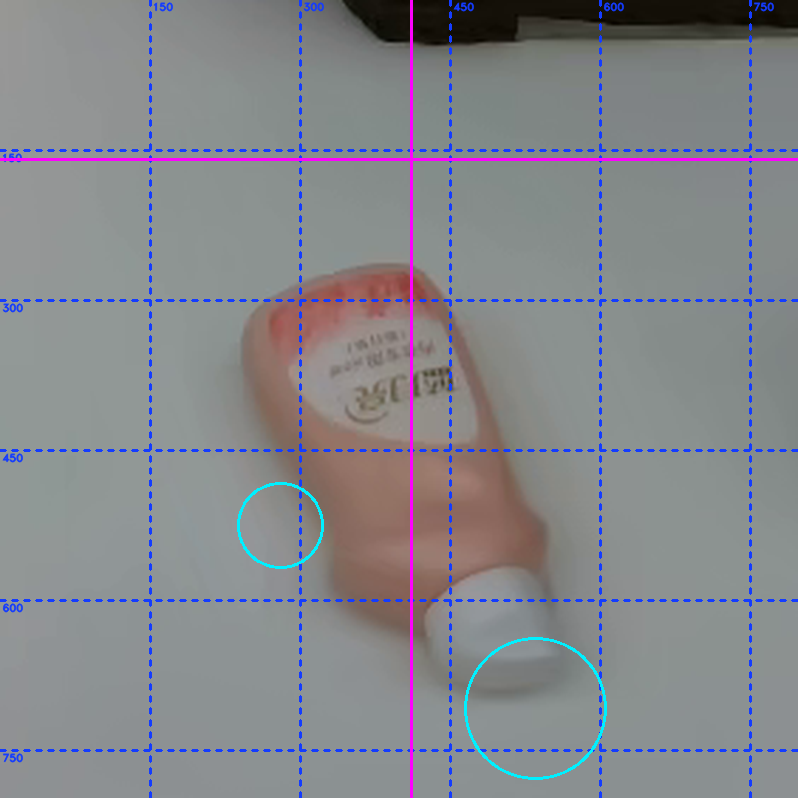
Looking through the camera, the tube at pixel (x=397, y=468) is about 0.400 m away.
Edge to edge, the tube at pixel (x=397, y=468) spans 0.048 m.
